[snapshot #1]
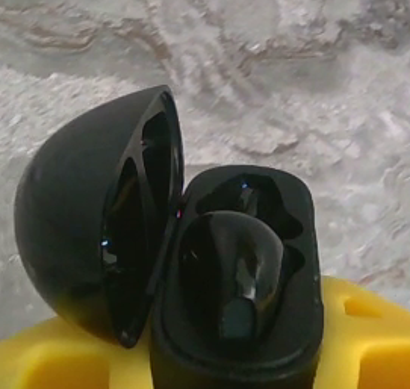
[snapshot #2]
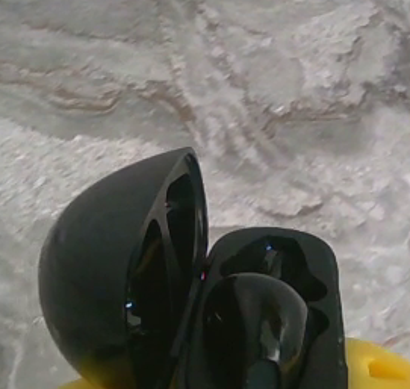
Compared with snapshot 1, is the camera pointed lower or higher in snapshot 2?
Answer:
higher
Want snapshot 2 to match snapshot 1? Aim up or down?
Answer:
down
